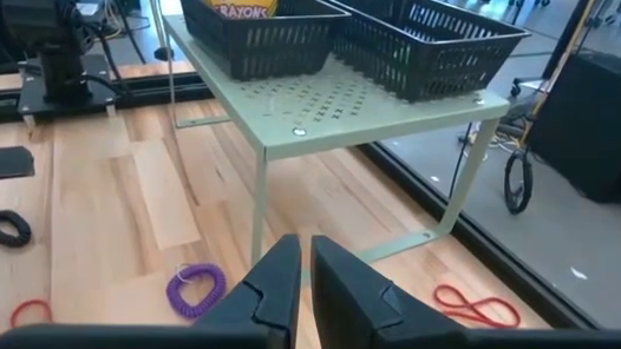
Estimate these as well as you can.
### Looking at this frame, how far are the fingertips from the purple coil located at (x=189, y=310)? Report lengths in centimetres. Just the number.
23.1

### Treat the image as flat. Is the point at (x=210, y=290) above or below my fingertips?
below

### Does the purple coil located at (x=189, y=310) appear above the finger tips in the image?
no

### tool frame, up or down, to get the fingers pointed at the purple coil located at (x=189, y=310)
down

